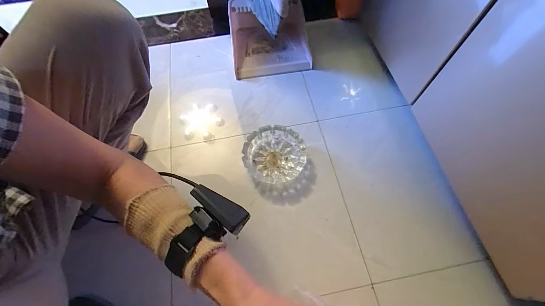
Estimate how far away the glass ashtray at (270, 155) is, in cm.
58.4
